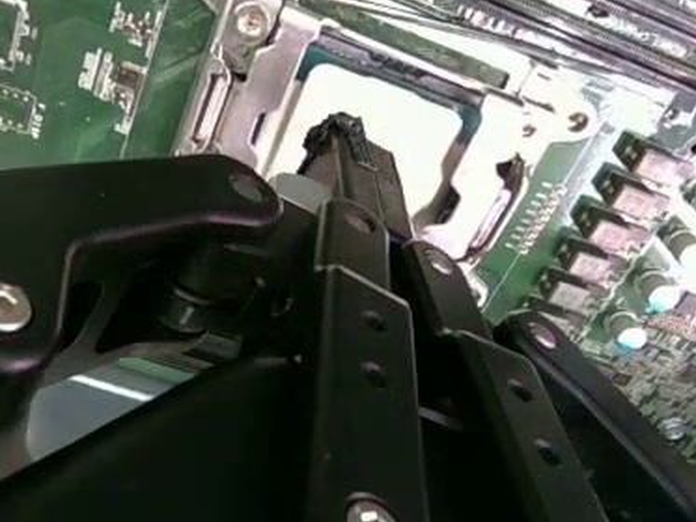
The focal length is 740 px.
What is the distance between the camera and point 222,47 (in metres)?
0.165

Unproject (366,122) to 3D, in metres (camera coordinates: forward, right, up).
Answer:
(0.173, 0.004, 0.033)

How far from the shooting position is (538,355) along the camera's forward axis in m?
0.121

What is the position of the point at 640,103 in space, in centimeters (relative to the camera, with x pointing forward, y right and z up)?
(18.1, 7.0, 3.8)

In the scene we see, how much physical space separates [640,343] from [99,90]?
16.0 cm

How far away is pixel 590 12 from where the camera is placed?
0.167 m

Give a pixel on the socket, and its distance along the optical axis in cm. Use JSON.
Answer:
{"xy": [245, 58], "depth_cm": 16.9}

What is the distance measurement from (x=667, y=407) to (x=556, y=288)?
6.6cm

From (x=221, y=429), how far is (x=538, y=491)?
3.4cm

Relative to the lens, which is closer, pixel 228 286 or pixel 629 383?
pixel 228 286

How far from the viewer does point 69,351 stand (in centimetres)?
9.5

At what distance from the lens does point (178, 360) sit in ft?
0.742

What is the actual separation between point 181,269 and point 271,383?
0.097ft

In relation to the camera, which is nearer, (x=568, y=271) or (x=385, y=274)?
(x=385, y=274)

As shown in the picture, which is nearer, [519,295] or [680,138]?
[680,138]

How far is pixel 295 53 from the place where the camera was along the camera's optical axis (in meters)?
0.164

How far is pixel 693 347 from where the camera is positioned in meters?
0.224

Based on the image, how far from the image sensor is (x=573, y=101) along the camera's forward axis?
0.589 ft
